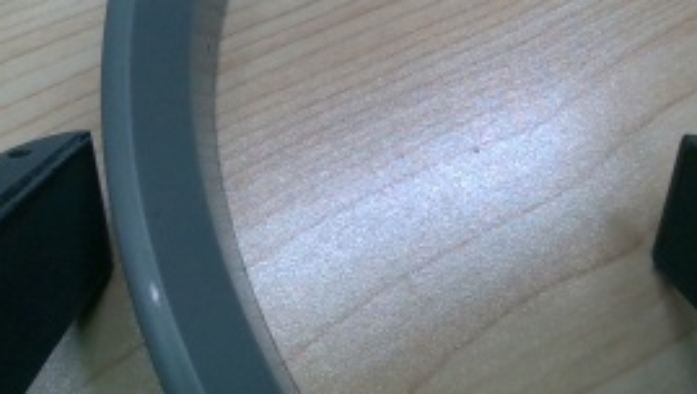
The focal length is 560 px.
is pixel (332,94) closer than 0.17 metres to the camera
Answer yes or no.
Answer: yes
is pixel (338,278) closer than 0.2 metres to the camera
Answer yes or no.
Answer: yes
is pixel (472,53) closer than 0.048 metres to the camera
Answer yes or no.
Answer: no
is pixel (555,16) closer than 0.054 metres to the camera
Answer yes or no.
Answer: no
